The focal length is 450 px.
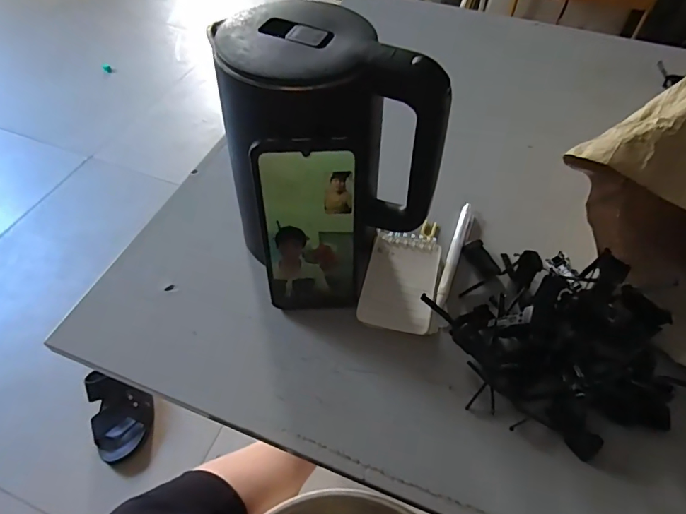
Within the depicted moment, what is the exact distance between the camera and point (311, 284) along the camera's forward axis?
41.1cm

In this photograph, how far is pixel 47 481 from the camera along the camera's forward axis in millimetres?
866

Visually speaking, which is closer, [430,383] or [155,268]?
[430,383]

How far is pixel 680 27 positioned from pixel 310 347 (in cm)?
191.8

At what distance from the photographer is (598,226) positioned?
1.369 feet

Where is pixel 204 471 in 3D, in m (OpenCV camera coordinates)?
(-0.164, 0.254, 0.535)

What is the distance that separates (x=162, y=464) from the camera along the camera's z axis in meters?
0.865

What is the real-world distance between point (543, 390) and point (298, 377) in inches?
7.98

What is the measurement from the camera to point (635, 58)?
0.710 meters

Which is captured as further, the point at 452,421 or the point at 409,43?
the point at 409,43

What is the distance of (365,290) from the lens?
434 millimetres

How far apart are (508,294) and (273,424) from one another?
254mm

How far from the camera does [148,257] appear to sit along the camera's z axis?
464mm

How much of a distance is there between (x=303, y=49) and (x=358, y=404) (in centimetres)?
27.8

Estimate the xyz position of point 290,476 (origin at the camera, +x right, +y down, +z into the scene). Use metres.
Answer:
(-0.068, 0.282, 0.582)

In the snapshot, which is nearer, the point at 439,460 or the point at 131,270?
the point at 439,460

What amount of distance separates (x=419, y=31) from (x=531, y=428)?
2.448ft

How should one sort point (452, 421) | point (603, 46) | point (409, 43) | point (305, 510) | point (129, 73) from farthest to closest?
1. point (129, 73)
2. point (409, 43)
3. point (603, 46)
4. point (305, 510)
5. point (452, 421)

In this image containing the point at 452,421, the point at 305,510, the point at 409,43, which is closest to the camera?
the point at 452,421

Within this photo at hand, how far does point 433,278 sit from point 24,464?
91.1 centimetres

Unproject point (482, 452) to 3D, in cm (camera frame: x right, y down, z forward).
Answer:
(10.8, 15.1, 35.0)

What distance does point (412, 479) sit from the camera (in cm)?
34.4

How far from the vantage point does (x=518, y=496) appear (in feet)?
1.098
